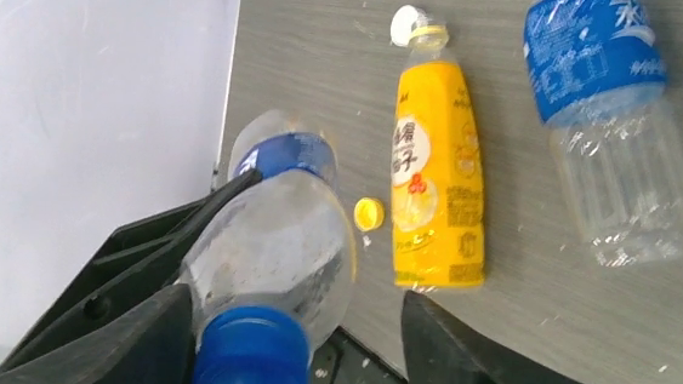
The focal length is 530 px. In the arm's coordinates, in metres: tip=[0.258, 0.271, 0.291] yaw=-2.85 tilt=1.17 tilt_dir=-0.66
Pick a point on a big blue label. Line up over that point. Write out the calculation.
Big blue label: pixel (588, 49)
Where the gripper would land: (292, 300)
Offset right in the image: about -0.022 m (as if seen from straight overhead; perspective puts the point's pixel right of the landing spot)
Offset up in the image: about 0.119 m
Image right, in the arm's axes = (cos(yaw), sin(yaw)) = (cos(-2.85), sin(-2.85)) = (-0.958, -0.287)
Image up, in the arm's axes = (-sin(yaw), cos(yaw)) = (0.287, -0.958)
Move = offset right * image right + offset up * image up = -0.022 * (-0.958, -0.287) + 0.119 * (0.287, -0.958) = (0.055, -0.108) m
Goal = tip + move = (0.258, 0.271) + (0.055, -0.108) = (0.313, 0.163) m
Distance to move = sqrt(0.055^2 + (-0.108)^2) = 0.121 m
Lined up before moving (within 0.02 m)? 0.121 >= 0.02, so no
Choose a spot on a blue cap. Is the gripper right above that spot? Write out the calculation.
Blue cap: pixel (252, 355)
Where the gripper would land: (292, 300)
Offset right in the image: about 0.014 m (as if seen from straight overhead; perspective puts the point's pixel left of the landing spot)
Offset up in the image: about -0.009 m
Image right, in the arm's axes = (cos(yaw), sin(yaw)) = (cos(-2.85), sin(-2.85)) = (-0.958, -0.287)
Image up, in the arm's axes = (-sin(yaw), cos(yaw)) = (0.287, -0.958)
Move = offset right * image right + offset up * image up = 0.014 * (-0.958, -0.287) + (-0.009) * (0.287, -0.958) = (-0.016, 0.005) m
Goal = tip + move = (0.258, 0.271) + (-0.016, 0.005) = (0.242, 0.276) m
Distance to move = sqrt((-0.016)^2 + 0.005^2) = 0.017 m
Lined up (within 0.02 m)? 0.017 < 0.02, so yes
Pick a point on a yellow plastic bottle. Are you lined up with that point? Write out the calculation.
Yellow plastic bottle: pixel (434, 158)
Where the gripper would land: (292, 300)
Offset right in the image: about -0.136 m (as if seen from straight overhead; perspective puts the point's pixel right of the landing spot)
Offset up in the image: about 0.071 m
Image right, in the arm's axes = (cos(yaw), sin(yaw)) = (cos(-2.85), sin(-2.85)) = (-0.958, -0.287)
Image up, in the arm's axes = (-sin(yaw), cos(yaw)) = (0.287, -0.958)
Move = offset right * image right + offset up * image up = -0.136 * (-0.958, -0.287) + 0.071 * (0.287, -0.958) = (0.151, -0.029) m
Goal = tip + move = (0.258, 0.271) + (0.151, -0.029) = (0.409, 0.242) m
Distance to move = sqrt(0.151^2 + (-0.029)^2) = 0.154 m
Lined up (within 0.02 m)? 0.154 >= 0.02, so no
